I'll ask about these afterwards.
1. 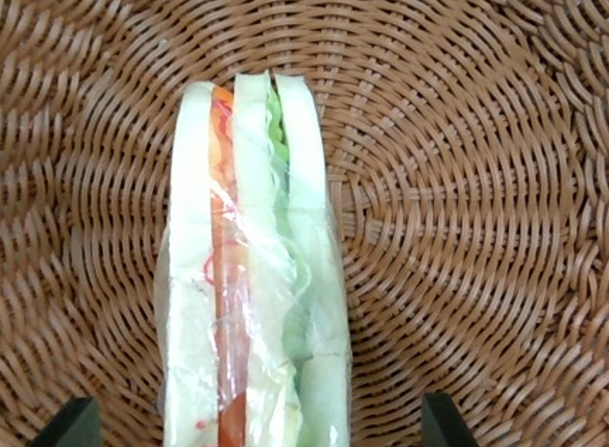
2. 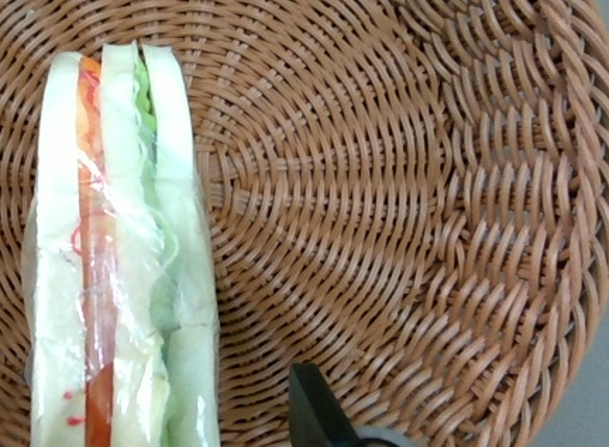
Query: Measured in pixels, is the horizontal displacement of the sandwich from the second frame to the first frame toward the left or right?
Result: Right.
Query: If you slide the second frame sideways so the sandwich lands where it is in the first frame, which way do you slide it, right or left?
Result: Right.
